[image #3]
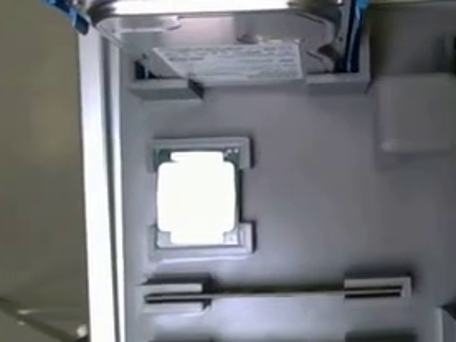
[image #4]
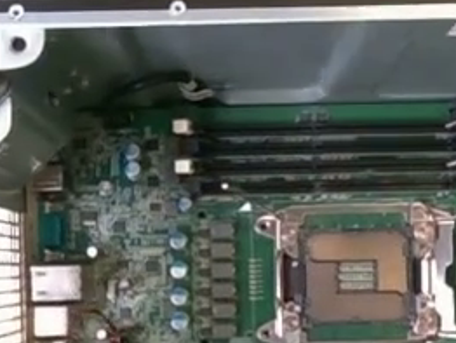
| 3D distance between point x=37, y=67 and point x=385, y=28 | 12.7 cm |
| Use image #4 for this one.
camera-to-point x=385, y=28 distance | 25.3 cm |
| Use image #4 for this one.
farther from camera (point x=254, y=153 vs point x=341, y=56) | point x=254, y=153 |
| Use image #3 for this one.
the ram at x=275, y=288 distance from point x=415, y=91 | 17.1 cm |
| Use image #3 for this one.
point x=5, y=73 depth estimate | 131.4 cm |
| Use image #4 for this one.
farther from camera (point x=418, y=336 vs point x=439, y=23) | point x=418, y=336 |
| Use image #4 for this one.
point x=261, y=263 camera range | 35.6 cm |
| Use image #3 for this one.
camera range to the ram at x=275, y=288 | 36.0 cm |
